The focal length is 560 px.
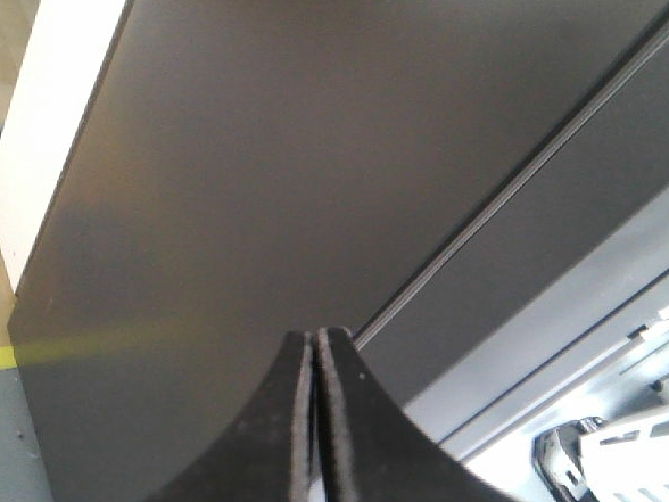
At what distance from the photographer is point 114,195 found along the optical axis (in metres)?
0.877

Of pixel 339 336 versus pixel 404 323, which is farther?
pixel 404 323

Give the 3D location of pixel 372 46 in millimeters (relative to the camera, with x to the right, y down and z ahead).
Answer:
(35, -189, 518)

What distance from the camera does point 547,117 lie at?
15.43 inches

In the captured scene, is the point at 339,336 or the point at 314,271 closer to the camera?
the point at 339,336

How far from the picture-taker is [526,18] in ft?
1.256

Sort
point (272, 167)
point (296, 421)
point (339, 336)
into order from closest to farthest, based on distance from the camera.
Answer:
point (296, 421), point (339, 336), point (272, 167)

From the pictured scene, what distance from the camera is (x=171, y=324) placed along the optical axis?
779 mm

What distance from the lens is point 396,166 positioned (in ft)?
1.578

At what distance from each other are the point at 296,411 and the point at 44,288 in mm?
1155

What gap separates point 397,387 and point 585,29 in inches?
12.51

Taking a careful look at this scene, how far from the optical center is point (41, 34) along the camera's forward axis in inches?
45.47

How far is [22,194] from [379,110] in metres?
1.065

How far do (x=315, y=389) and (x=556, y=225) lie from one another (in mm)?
313

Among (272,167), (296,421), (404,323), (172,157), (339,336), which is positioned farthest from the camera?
(172,157)

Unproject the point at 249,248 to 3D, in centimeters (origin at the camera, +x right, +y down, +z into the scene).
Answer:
(-9.0, -0.2, 59.9)

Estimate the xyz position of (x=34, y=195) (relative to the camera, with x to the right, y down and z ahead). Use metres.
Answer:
(-0.654, -0.122, 1.214)

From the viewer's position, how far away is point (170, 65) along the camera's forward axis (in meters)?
0.757

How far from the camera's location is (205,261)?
2.182 ft

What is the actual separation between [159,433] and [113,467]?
16.5 cm

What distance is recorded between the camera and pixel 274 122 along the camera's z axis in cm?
61.0

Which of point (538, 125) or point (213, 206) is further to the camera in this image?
point (213, 206)

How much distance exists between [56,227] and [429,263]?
82.5cm
